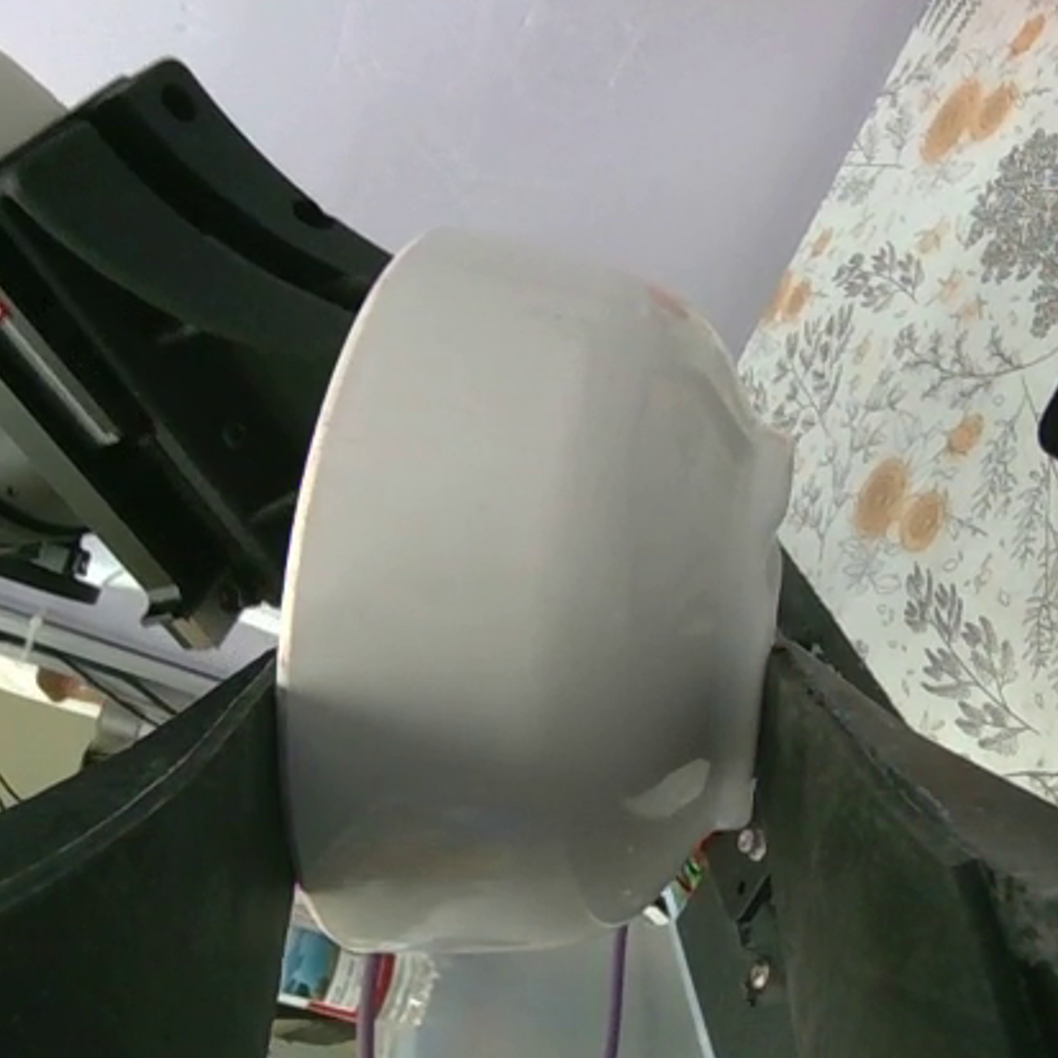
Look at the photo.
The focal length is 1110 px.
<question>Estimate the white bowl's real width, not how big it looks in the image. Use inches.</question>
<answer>2.4 inches</answer>
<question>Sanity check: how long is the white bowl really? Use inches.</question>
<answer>3.5 inches</answer>
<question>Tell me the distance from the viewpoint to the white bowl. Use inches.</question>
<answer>4.9 inches</answer>
